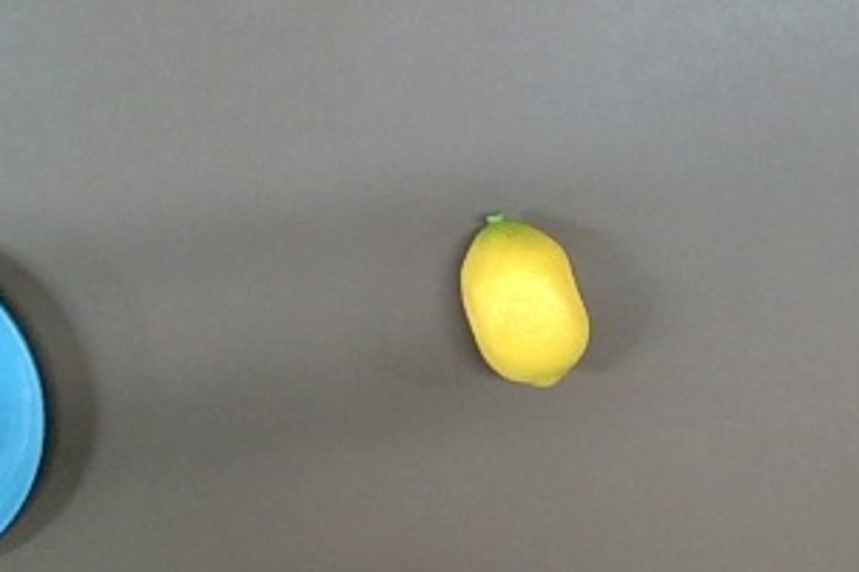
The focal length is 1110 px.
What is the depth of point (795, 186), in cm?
59.8
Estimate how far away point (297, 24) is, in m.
0.59
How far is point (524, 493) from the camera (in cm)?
61.9
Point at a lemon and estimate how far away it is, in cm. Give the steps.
Location: (527, 320)
Opposite edges: (493, 214), (550, 386)
Size in the image = √((550 - 493)² + (386 - 214)²) = 181 px
Real size ≈ 9.3 cm
Distance = focal length · real size / size in the image = 1110 · 9.3 / 181 = 57.0 cm
